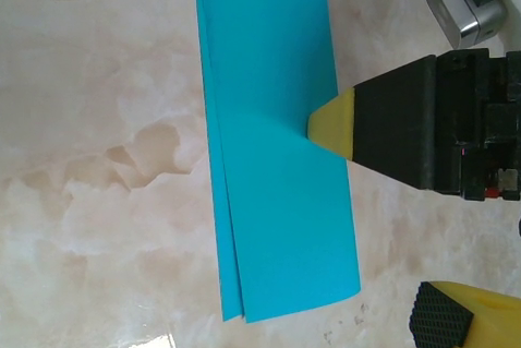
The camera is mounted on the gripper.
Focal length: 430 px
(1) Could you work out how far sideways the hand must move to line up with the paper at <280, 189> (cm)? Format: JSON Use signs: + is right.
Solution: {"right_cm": 4.5}
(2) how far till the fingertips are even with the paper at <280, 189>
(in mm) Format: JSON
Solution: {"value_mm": 144}
